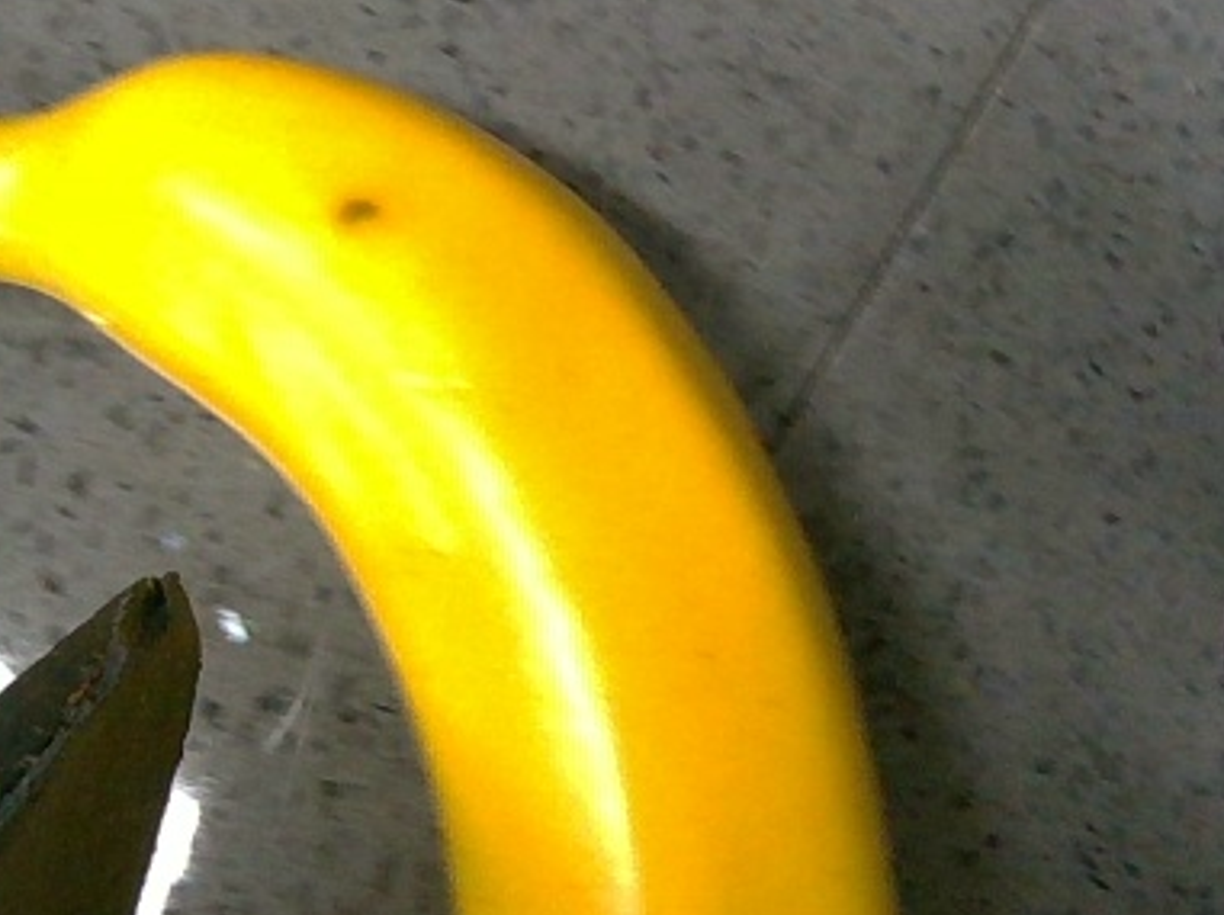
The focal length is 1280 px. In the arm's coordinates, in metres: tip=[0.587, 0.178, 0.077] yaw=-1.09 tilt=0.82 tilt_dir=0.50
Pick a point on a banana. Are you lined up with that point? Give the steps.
Banana: at (509, 557)
Going straight down, the gripper lands at: (667, 603)
Error right in the picture: about -0.013 m
Error up in the picture: about 0.003 m
Picture right, in the arm's axes = (cos(yaw), sin(yaw)) = (cos(-1.09), sin(-1.09)) = (0.462, -0.887)
Picture up, in the arm's axes = (-sin(yaw), cos(yaw)) = (0.887, 0.462)
Move = error right * picture right + error up * picture up = -0.013 * (0.462, -0.887) + 0.003 * (0.887, 0.462) = (-0.003, 0.013) m
Target = tip + move = (0.587, 0.178) + (-0.003, 0.013) = (0.584, 0.191) m
Distance to move = sqrt((-0.003)^2 + 0.013^2) = 0.013 m
Lined up (within 0.02 m)? 0.013 < 0.02, so yes
